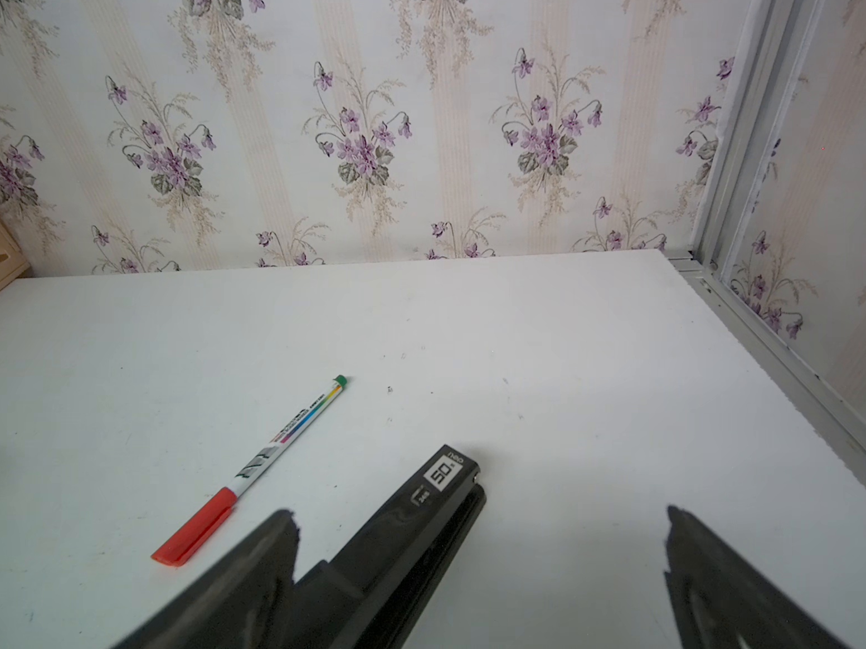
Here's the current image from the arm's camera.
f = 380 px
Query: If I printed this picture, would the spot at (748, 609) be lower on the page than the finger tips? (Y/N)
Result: Y.
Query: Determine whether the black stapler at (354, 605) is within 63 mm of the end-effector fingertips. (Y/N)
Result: N
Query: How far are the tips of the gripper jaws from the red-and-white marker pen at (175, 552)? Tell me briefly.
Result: The red-and-white marker pen at (175, 552) lies roughly 206 mm from the fingertips.
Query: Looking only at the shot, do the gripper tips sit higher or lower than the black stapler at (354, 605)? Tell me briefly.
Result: The gripper tips are higher in the shot.
